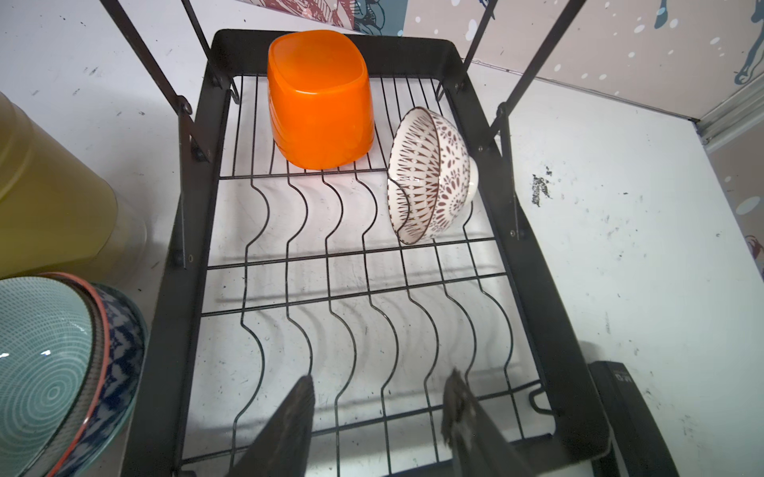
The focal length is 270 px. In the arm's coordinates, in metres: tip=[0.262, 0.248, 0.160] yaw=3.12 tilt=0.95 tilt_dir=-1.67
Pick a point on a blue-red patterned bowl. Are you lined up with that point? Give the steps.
Blue-red patterned bowl: at (119, 343)
Spot straight below the gripper: (358, 384)
Error right in the picture ~ -0.143 m
Error up in the picture ~ 0.022 m
Picture right, in the arm's axes = (cos(yaw), sin(yaw)) = (cos(3.12), sin(3.12)) = (-1.000, 0.022)
Picture up, in the arm's axes = (-sin(yaw), cos(yaw)) = (-0.022, -1.000)
Move = error right * picture right + error up * picture up = -0.143 * (-1.000, 0.022) + 0.022 * (-0.022, -1.000) = (0.143, -0.025) m
New position = tip + move = (0.262, 0.248) + (0.143, -0.025) = (0.405, 0.223) m
Length of the move = sqrt(0.143**2 + (-0.025)**2) = 0.145 m
Lined up (within 0.02 m)? 0.145 >= 0.02, so no
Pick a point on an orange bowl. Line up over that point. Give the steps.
Orange bowl: at (320, 99)
Spot straight below the gripper: (358, 384)
Error right in the picture ~ -0.044 m
Error up in the picture ~ 0.211 m
Picture right, in the arm's axes = (cos(yaw), sin(yaw)) = (cos(3.12), sin(3.12)) = (-1.000, 0.022)
Picture up, in the arm's axes = (-sin(yaw), cos(yaw)) = (-0.022, -1.000)
Move = error right * picture right + error up * picture up = -0.044 * (-1.000, 0.022) + 0.211 * (-0.022, -1.000) = (0.039, -0.212) m
New position = tip + move = (0.262, 0.248) + (0.039, -0.212) = (0.301, 0.036) m
Length of the move = sqrt(0.039**2 + (-0.212)**2) = 0.216 m
Already lined up (within 0.02 m)? 0.216 >= 0.02, so no
